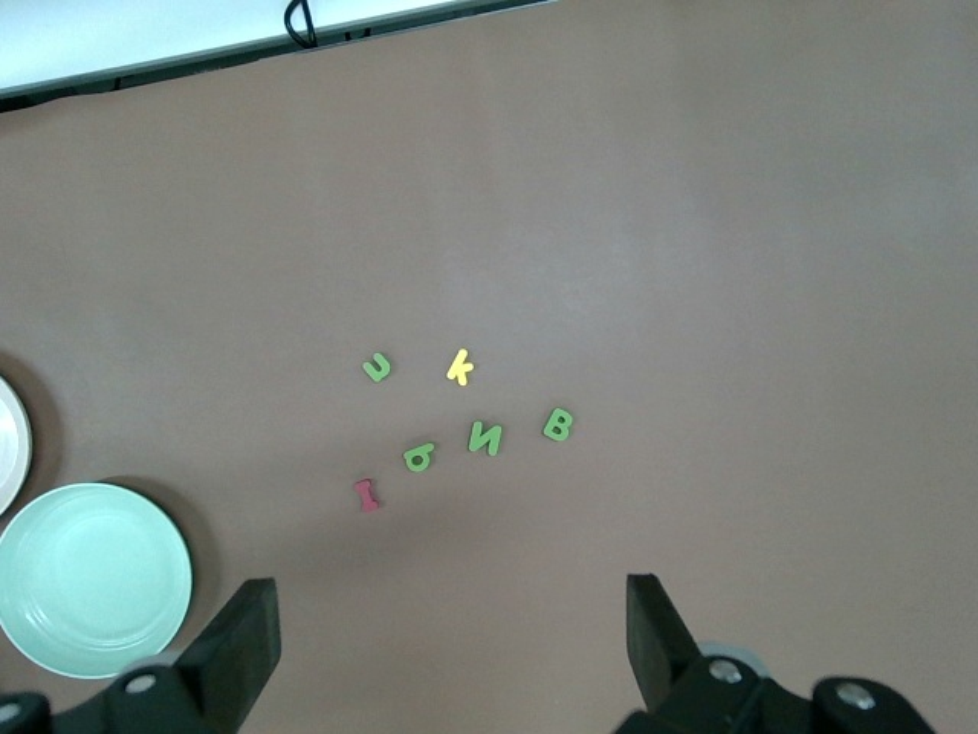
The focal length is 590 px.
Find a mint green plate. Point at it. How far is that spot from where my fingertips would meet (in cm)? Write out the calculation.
Where the fingertips would meet: pixel (453, 585), depth ≈ 16.4 cm
Mint green plate: pixel (97, 580), depth ≈ 60.9 cm
Forward = object depth − fingertip depth = 60.9 − 16.4 = 44.5 cm
Right of the fingertips ≈ -40.0 cm
Down from the fingertips ≈ 15.9 cm
Distance = √(forward² + right² + down²) = √(44.5² + (-40.0)² + 15.9²) = 61.9 cm
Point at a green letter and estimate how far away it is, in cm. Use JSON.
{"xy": [494, 435], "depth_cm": 61.2}
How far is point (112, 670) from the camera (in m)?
0.60
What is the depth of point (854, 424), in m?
0.62
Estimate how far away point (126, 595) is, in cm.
61.0
